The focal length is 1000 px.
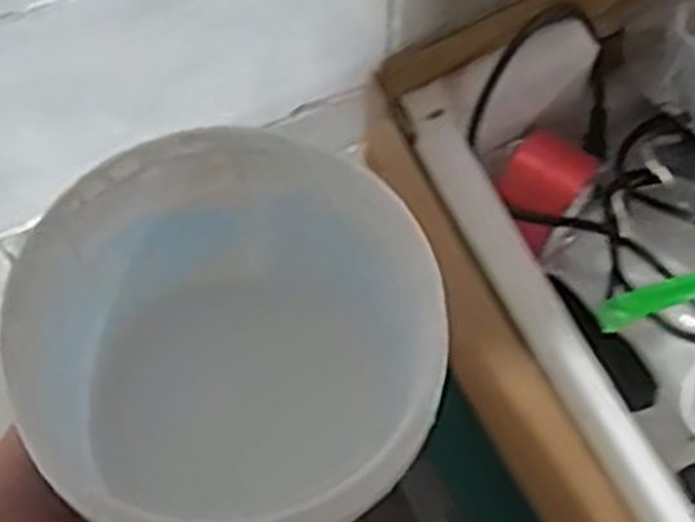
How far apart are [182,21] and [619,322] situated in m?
0.288

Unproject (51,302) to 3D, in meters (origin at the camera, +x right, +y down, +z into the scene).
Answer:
(-0.091, 0.013, 0.315)

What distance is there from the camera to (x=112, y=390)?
405 mm

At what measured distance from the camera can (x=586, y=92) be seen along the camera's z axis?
0.638 m

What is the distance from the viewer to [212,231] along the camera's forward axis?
0.354 metres

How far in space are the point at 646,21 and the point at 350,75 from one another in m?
0.193

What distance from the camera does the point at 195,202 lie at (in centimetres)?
33.9

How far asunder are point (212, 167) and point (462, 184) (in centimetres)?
24.0

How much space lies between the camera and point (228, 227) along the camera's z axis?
35.6cm

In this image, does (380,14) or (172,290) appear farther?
(380,14)

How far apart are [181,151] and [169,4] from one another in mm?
243

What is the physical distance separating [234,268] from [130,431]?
93 mm

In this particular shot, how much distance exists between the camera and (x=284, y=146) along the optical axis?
31.8 centimetres

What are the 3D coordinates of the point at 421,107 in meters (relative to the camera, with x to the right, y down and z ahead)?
(0.042, -0.086, 0.559)

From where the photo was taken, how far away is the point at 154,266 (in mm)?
354

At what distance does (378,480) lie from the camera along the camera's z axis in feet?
0.907

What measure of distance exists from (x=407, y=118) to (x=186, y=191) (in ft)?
0.721

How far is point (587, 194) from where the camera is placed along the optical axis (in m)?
0.628

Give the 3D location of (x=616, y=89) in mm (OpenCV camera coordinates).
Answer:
(188, -120, 688)
